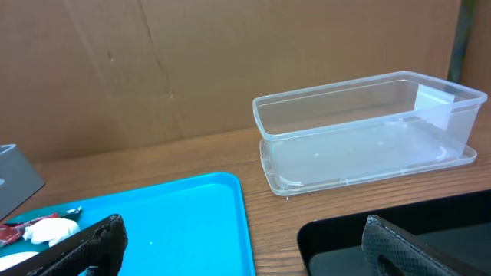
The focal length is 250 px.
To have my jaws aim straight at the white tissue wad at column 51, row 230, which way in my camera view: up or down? down
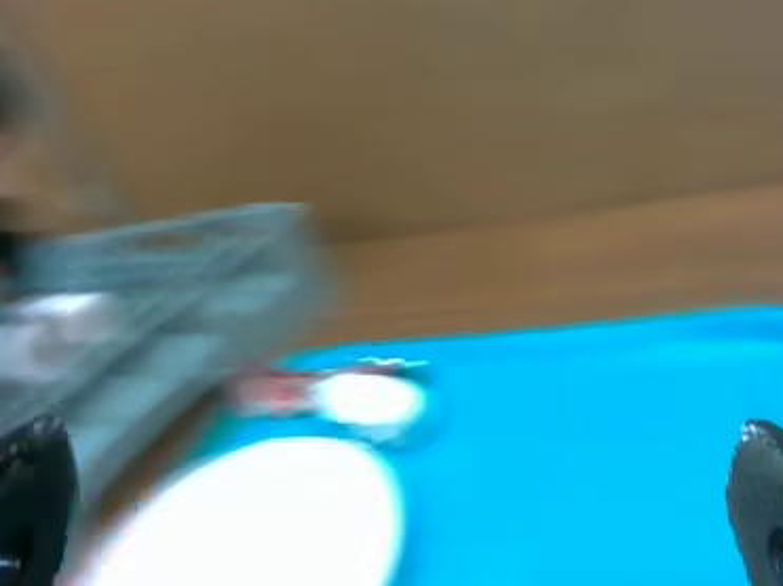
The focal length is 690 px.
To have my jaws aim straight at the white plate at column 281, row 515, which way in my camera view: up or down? down
